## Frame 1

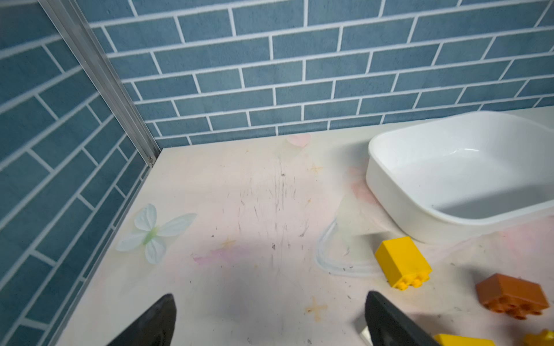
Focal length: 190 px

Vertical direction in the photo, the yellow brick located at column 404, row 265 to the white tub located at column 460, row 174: up.
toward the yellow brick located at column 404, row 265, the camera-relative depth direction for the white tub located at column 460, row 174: closer
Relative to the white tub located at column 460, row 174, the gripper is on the left.
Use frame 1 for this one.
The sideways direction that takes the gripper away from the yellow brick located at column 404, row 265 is left.
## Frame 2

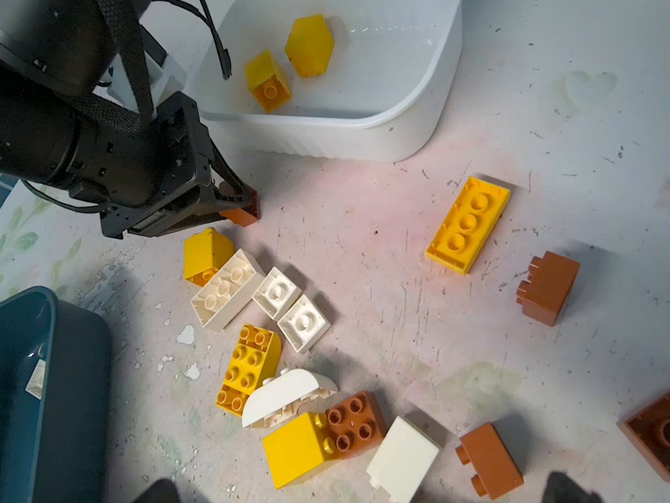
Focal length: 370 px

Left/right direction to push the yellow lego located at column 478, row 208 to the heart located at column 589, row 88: right.
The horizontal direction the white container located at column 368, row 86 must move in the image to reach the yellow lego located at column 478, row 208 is right.
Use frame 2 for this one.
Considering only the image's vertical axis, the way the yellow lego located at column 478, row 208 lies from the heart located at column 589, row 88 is down.
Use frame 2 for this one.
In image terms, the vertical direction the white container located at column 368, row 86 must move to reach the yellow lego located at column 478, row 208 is down.
